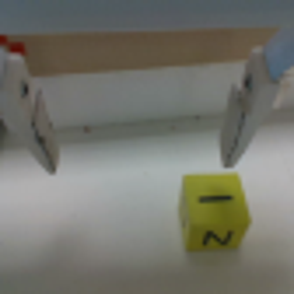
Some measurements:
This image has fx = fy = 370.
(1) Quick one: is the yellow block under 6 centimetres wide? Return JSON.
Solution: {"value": true}
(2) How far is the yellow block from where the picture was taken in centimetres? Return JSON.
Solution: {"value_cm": 20.3}
